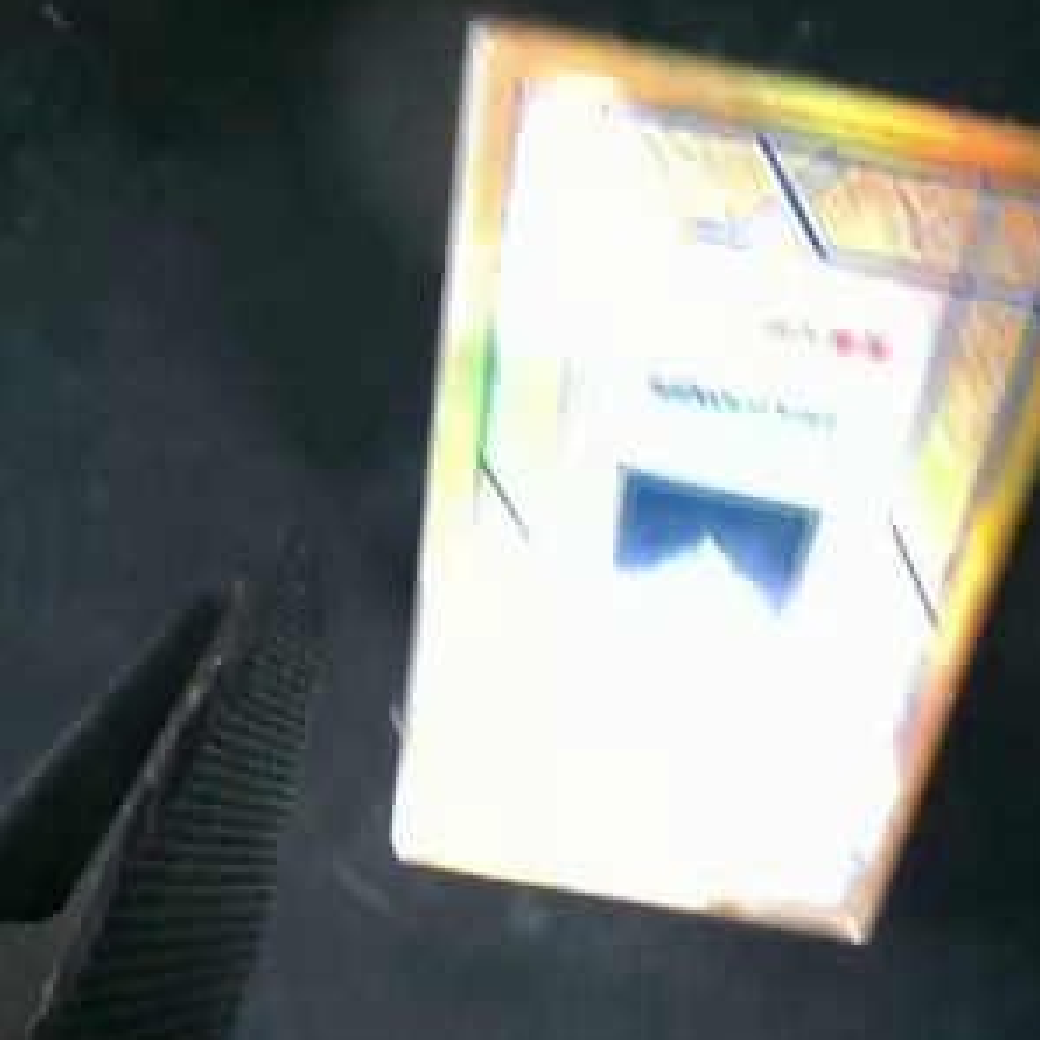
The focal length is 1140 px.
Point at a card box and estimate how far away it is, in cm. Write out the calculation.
Pixel: (740, 491)
Opposite edges: (431, 436), (1005, 550)
Span in pixels = √((1005 - 431)² + (550 - 436)²) = 585 px
Physical span ≈ 6.0 cm
Distance = focal length × physical span / span in pixels = 1140 × 6.0 / 585 = 11.7 cm
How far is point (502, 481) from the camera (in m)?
0.117
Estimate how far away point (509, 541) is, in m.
0.120
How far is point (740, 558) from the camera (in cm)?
12.0
